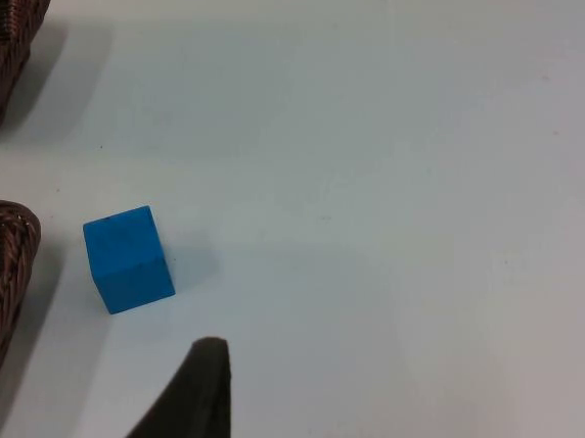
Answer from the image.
depth at the blue cube located at (x=127, y=259) - 41.7 cm
the blue cube located at (x=127, y=259) - width - 4.9 cm
